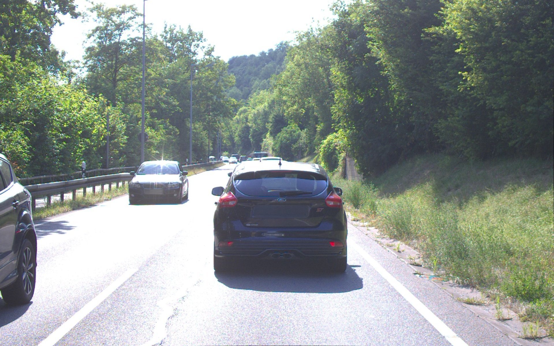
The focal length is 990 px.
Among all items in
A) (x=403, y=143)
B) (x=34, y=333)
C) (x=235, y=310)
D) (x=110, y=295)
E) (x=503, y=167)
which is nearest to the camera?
(x=34, y=333)

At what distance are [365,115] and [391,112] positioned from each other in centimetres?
142

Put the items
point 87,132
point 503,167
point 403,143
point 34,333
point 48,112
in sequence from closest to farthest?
point 34,333
point 503,167
point 403,143
point 48,112
point 87,132

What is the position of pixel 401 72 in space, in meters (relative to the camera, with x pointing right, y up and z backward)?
(4.24, 3.22, -33.15)

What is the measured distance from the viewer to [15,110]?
123 feet

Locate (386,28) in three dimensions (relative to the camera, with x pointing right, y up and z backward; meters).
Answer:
(3.63, 4.58, -32.27)

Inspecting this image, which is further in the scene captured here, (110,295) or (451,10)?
(451,10)

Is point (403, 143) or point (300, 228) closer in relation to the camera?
point (300, 228)

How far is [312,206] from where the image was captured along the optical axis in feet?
40.1

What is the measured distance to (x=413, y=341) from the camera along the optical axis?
8.24m

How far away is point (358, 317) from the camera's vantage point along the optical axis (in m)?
9.49

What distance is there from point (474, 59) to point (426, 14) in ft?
15.4

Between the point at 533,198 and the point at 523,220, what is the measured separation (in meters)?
2.42

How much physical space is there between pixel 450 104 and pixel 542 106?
9.78 metres

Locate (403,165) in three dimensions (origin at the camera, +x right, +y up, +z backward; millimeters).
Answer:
(4948, 147, -38131)

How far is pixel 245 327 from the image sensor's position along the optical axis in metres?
8.77

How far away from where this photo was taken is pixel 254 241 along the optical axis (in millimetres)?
12387

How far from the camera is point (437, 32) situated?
26.3 meters

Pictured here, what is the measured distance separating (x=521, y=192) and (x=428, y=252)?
217 inches

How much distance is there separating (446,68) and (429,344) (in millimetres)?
21136

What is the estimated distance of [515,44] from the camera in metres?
21.5

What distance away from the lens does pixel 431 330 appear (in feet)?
28.7

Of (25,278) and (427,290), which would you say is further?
(427,290)
